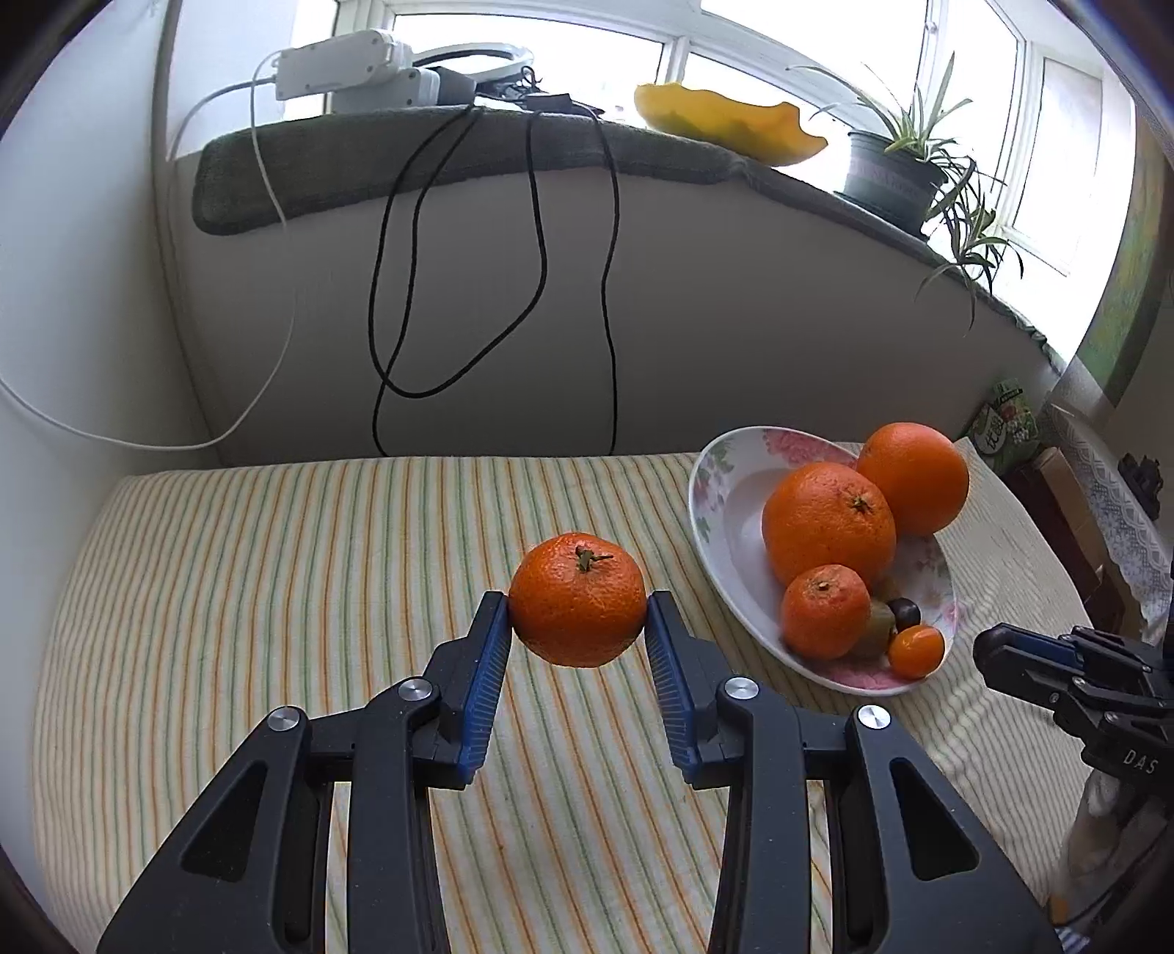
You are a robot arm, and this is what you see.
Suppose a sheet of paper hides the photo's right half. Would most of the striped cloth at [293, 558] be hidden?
No
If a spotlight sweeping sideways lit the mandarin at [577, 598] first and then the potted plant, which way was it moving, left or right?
Right
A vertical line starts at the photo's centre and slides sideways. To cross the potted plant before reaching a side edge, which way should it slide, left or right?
Right
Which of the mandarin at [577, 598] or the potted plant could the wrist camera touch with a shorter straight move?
The mandarin
